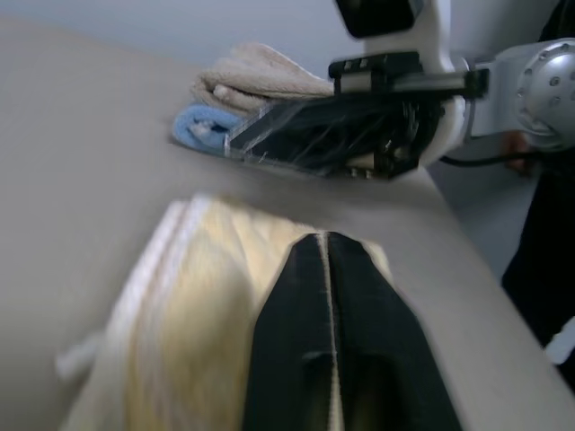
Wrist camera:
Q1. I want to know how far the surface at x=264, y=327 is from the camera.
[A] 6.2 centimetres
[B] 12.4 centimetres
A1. A

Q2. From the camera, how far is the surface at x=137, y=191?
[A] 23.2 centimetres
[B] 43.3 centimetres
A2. A

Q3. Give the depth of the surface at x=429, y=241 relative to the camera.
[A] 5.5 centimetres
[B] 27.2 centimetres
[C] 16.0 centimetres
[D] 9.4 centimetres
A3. B

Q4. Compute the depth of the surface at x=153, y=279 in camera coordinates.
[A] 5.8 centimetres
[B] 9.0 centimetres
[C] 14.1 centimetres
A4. C

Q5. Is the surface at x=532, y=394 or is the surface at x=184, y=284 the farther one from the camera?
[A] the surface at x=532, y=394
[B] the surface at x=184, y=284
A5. A

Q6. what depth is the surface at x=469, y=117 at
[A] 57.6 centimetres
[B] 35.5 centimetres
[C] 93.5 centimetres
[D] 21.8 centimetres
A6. D

